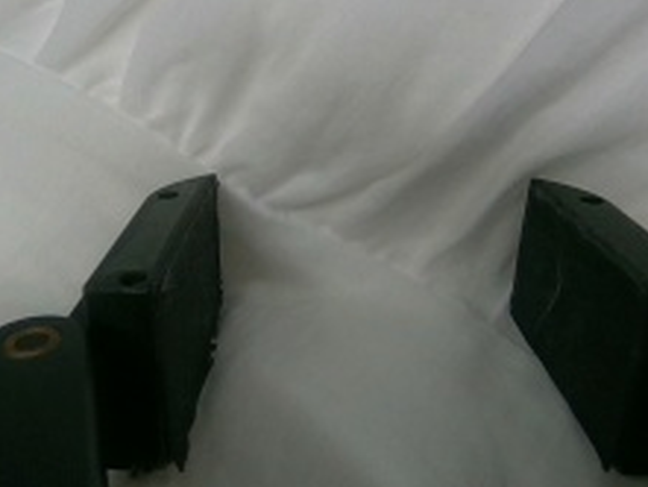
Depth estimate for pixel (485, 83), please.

119 mm.

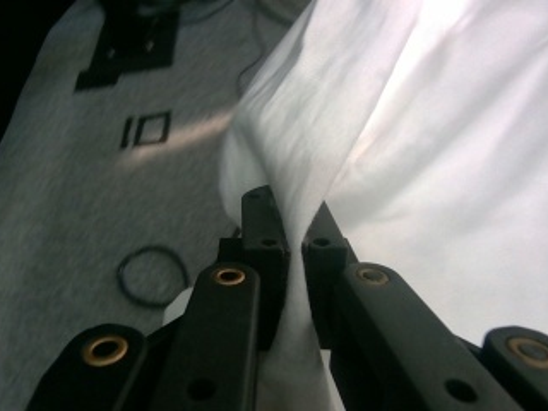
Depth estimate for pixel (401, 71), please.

228 mm.

